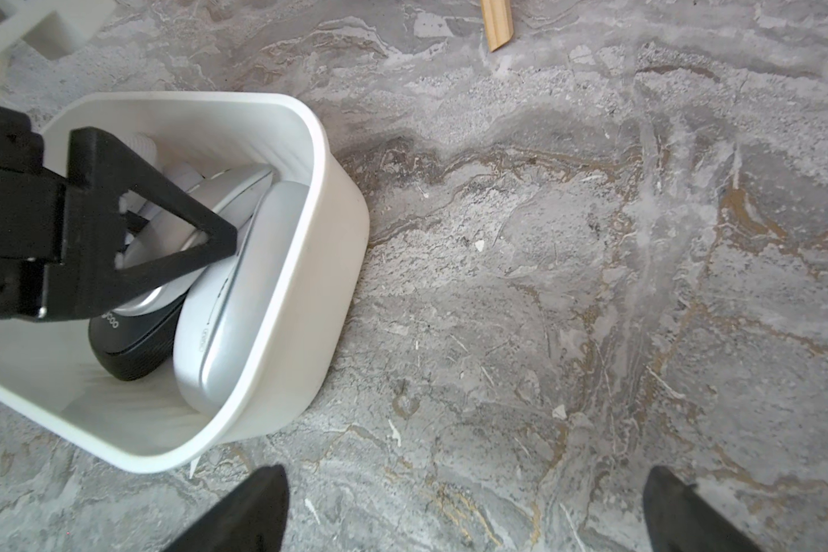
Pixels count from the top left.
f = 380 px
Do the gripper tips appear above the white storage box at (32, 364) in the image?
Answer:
No.
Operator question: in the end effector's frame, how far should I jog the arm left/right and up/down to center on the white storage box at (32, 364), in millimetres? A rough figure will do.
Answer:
Left 238 millimeters and down 50 millimeters.
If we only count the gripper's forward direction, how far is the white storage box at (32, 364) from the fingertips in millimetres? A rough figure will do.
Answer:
Approx. 100 millimeters.
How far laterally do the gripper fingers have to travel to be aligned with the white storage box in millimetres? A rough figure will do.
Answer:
Left 238 millimeters.
